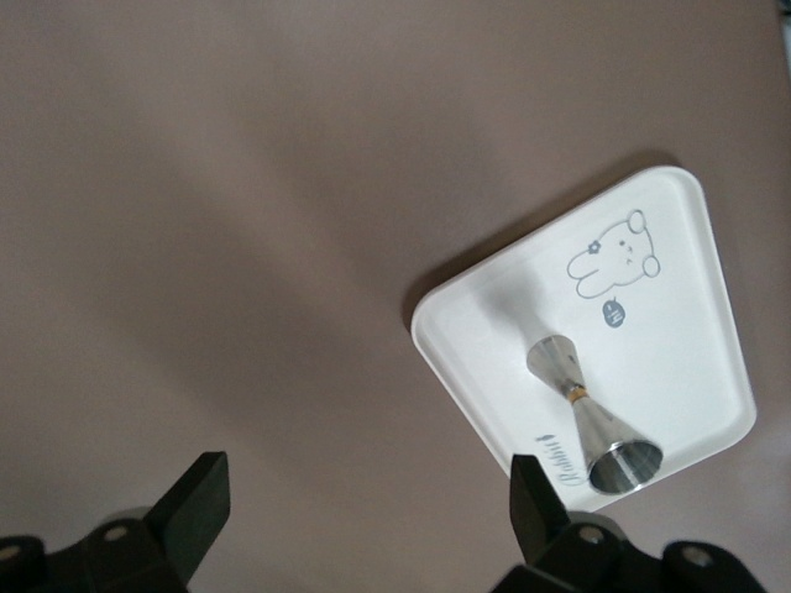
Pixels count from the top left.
[request] Please report the left/right offset of the jigger at <622, 460> from the gripper. I need it in inches. Count right as positive.
[reply] 5.6
[request] How far ahead of the fingertips, in the direction they point, is the jigger at <622, 460>? I need it in inches.
[reply] 4.6
